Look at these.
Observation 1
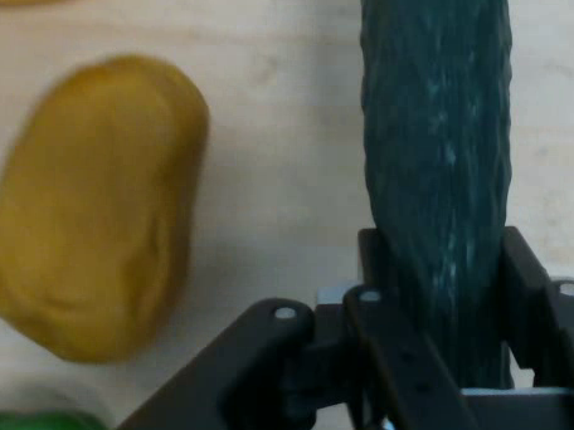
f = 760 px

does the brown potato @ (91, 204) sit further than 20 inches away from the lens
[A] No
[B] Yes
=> A
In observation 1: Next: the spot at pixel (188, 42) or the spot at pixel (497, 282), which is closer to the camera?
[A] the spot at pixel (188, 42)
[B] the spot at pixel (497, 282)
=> B
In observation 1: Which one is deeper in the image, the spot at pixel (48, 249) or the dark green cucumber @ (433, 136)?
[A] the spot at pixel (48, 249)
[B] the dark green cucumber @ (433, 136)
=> A
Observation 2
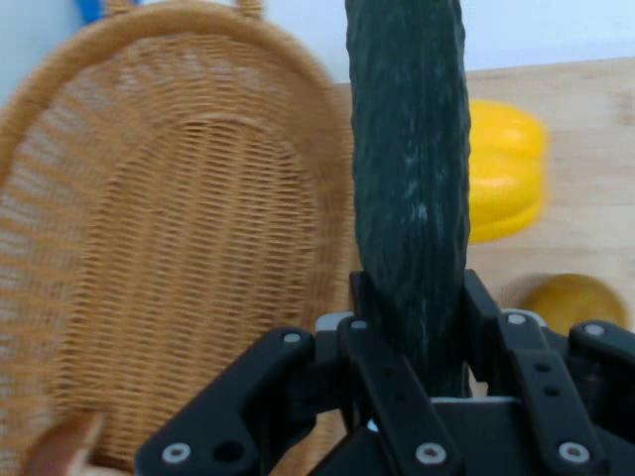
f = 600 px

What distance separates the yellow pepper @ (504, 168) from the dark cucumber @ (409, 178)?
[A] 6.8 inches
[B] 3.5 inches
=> A
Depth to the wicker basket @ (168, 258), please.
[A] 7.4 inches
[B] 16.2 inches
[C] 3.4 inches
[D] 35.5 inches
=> B
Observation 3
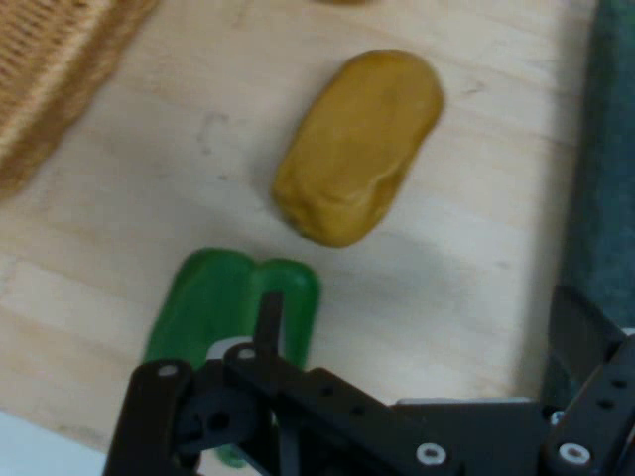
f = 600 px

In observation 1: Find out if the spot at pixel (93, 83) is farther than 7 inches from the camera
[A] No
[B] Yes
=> B
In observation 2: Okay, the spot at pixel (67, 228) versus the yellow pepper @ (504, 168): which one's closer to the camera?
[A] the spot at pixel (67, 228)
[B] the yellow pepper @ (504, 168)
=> B
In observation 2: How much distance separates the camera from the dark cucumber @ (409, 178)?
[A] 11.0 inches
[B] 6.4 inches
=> B
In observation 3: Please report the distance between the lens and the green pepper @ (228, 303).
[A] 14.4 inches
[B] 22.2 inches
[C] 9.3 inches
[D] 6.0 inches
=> C
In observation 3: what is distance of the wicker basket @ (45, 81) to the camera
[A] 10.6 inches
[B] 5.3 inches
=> A
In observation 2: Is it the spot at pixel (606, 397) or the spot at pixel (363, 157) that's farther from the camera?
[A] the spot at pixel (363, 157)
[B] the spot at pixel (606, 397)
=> A
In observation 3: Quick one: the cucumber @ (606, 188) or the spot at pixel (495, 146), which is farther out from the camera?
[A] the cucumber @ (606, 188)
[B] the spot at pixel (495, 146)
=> B
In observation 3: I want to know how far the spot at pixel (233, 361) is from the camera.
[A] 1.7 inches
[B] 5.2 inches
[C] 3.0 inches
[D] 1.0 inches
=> B
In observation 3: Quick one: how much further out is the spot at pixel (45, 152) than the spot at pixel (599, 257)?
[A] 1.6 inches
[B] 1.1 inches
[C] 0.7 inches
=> A
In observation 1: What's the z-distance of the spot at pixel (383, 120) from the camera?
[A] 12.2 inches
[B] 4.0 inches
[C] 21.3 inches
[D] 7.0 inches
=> D
